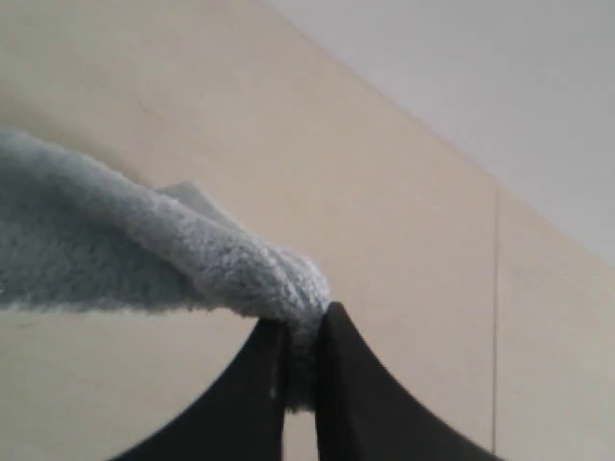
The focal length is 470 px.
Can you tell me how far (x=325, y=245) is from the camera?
0.490m

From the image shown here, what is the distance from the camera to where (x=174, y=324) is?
1.240 ft

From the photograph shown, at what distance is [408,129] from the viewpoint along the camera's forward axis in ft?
2.177

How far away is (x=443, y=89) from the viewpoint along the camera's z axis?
0.616 meters

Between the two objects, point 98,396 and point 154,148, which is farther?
point 154,148

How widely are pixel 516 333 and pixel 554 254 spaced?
192 millimetres

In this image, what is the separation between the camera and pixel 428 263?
56.1 centimetres

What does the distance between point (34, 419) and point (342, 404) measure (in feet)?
1.020

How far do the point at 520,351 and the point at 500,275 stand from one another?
97 millimetres

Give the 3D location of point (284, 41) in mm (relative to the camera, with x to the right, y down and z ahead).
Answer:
(-27, -214, 602)

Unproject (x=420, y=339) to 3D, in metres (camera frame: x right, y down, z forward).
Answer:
(0.121, 0.137, 0.503)

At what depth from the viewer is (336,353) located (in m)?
0.090

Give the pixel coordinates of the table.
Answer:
(384, 192)

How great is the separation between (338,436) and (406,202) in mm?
541

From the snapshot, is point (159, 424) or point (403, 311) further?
point (403, 311)

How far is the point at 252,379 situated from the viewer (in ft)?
0.264

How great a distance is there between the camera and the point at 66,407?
1.045 feet

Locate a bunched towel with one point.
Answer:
[145, 260]

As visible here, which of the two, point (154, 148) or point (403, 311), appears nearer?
point (154, 148)
